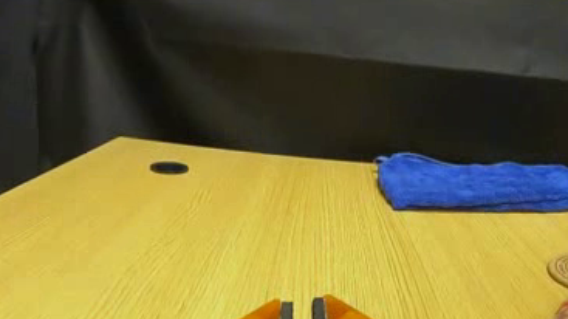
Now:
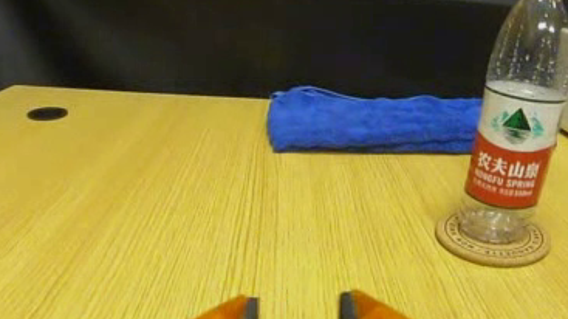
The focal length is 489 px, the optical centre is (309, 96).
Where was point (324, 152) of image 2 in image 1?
[438, 211]
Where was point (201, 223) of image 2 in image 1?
[362, 272]
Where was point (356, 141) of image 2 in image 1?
[463, 202]
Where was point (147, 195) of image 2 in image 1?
[304, 248]
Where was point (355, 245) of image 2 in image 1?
[490, 287]
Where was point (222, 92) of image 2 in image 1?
[325, 154]
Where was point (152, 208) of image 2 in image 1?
[313, 259]
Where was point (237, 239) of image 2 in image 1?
[397, 284]
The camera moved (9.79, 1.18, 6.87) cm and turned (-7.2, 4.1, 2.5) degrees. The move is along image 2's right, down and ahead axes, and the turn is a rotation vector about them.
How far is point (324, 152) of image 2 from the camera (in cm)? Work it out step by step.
Match in image 1: (438, 211)
Lens distortion: too large to triangulate
Depth by eye ≈ 49.8 cm
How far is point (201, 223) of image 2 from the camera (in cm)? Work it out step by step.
Match in image 1: (362, 272)
Lens distortion: too large to triangulate
Depth by eye ≈ 33.0 cm
